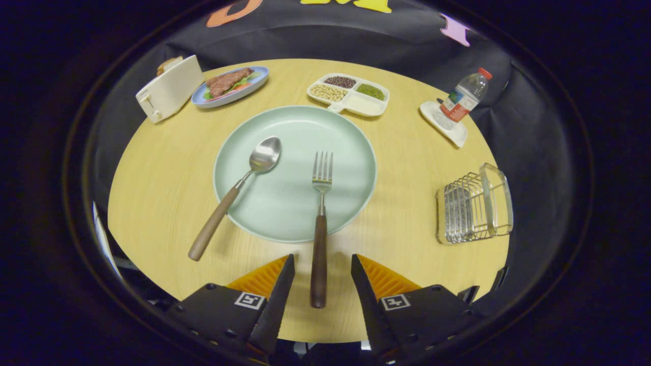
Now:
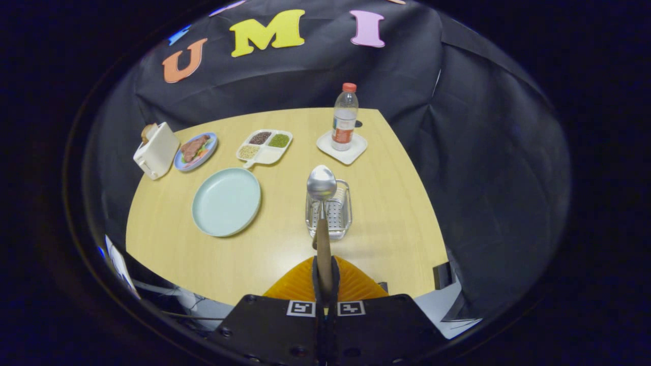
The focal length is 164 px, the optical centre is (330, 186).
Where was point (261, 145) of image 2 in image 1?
[349, 89]
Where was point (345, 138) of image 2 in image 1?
[459, 117]
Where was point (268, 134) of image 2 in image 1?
[352, 81]
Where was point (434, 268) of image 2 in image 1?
[498, 272]
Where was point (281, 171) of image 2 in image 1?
[383, 130]
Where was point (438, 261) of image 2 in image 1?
[502, 265]
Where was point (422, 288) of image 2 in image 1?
[487, 290]
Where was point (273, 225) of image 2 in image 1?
[390, 218]
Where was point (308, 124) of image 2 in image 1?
[397, 86]
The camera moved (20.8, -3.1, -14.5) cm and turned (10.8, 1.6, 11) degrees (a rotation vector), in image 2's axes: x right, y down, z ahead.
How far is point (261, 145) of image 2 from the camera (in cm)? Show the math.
Same point in image 1: (349, 89)
Lens distortion: too large to triangulate
Estimated depth ≈ 47.2 cm
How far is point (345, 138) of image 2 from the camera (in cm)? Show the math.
Same point in image 1: (459, 117)
Lens distortion: too large to triangulate
Estimated depth ≈ 43.2 cm
